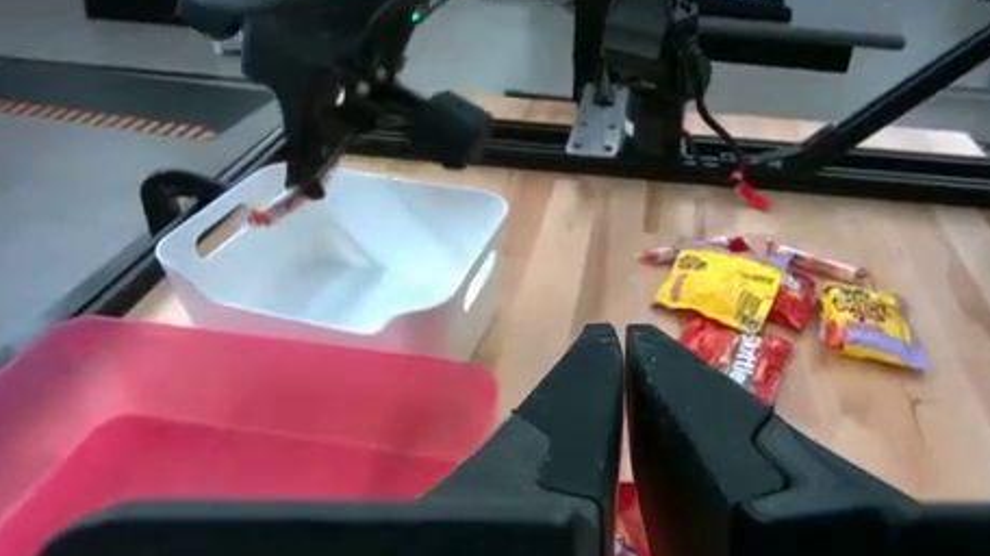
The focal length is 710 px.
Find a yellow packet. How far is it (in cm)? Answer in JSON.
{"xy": [719, 285], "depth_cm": 52.1}
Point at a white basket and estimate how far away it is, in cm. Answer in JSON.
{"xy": [367, 274], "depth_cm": 53.4}
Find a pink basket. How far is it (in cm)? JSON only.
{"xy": [135, 409], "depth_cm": 41.3}
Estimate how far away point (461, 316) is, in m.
0.423
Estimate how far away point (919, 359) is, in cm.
46.7
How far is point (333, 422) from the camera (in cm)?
40.0
